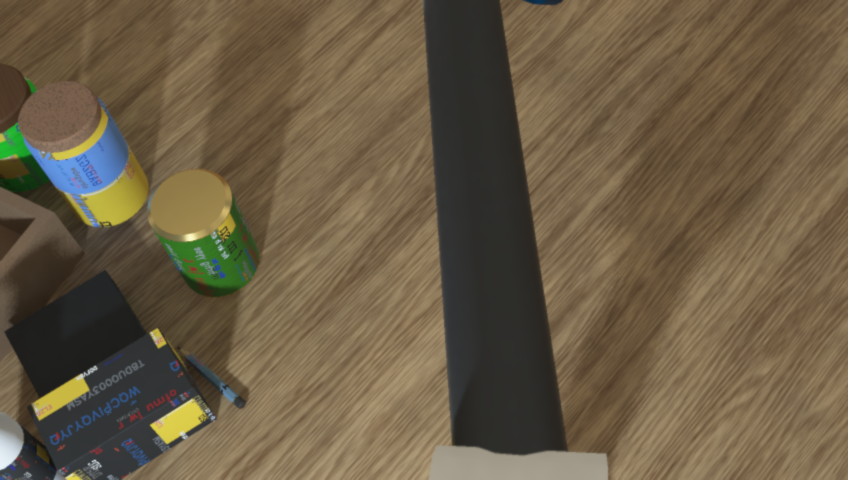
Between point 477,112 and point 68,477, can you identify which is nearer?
point 477,112

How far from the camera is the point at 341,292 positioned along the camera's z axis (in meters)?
0.969

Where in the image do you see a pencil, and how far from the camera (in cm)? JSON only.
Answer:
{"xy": [213, 379], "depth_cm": 92.8}

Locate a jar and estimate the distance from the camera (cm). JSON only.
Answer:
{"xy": [83, 153], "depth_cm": 93.1}

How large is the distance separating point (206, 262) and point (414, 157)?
238 mm

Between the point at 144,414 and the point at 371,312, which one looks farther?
the point at 371,312

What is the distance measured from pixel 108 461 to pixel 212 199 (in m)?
0.232

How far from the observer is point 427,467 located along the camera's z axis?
877mm

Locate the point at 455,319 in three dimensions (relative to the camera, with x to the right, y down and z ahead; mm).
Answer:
(14, 36, 473)

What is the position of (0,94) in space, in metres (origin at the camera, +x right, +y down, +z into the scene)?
(-0.398, -0.137, 0.994)

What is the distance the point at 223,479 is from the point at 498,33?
47.3 cm

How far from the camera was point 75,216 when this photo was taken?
1.042m

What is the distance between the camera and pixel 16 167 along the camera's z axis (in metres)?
1.024

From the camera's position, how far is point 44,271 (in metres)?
0.974

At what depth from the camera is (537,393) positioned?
0.437m

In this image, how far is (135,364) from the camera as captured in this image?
0.872 meters

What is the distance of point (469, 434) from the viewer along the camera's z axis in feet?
1.405

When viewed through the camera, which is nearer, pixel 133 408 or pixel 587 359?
pixel 133 408

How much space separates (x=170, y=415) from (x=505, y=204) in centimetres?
46.3
